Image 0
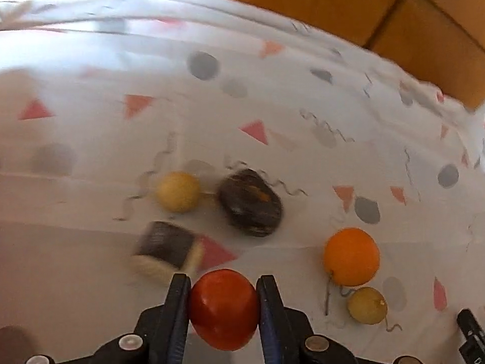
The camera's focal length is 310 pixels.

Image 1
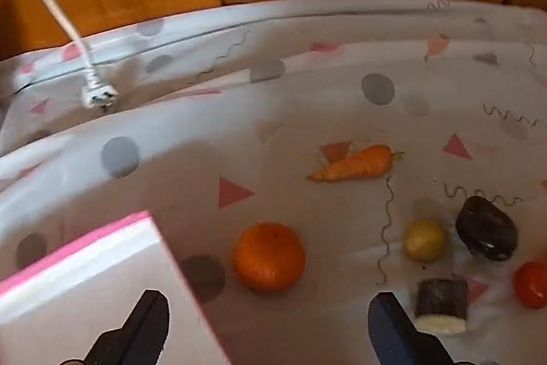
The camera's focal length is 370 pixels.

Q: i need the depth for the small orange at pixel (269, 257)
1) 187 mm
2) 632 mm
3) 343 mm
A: 1
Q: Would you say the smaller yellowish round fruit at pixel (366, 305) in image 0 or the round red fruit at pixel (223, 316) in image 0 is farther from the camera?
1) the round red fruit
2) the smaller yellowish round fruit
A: 2
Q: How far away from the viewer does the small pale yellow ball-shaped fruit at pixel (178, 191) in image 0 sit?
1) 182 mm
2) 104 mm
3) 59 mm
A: 1
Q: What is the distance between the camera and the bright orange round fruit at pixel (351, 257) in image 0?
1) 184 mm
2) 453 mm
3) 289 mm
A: 1
